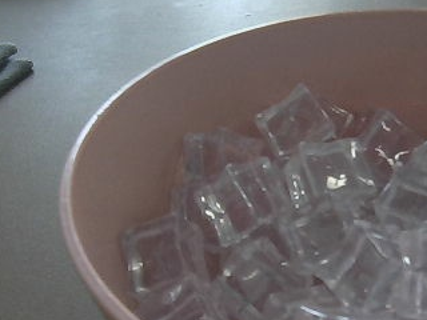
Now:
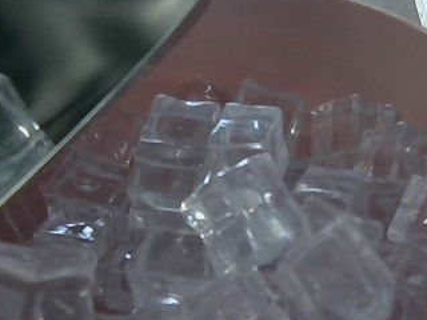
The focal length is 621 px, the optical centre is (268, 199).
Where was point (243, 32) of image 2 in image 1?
[373, 55]
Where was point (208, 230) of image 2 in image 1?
moved
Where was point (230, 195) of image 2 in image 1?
moved
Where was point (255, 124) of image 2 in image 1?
moved
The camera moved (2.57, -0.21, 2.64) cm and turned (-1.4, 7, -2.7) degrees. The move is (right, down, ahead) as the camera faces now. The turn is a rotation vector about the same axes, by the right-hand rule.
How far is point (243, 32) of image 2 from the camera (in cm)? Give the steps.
In image 1: (373, 55)
Lens distortion: small
Without the rotation = (373, 55) rotated by (1.4, -7, 2.7) degrees = (304, 44)
Shift in x = 304 - 243 = 61 px
Pixels from centre = 304 - 268 = 36 px
Depth = (focal length * move right - pixels from centre * move ahead) / shift = (621 * 2.57 - 36 * 2.64) / 61 = (1595.97 - 95.04) / 61 = 1500.93 / 61 = 24.6 cm
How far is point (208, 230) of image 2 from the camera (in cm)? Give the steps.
In image 1: it moved, so can't triangulate
Estimated depth: about 15.9 cm
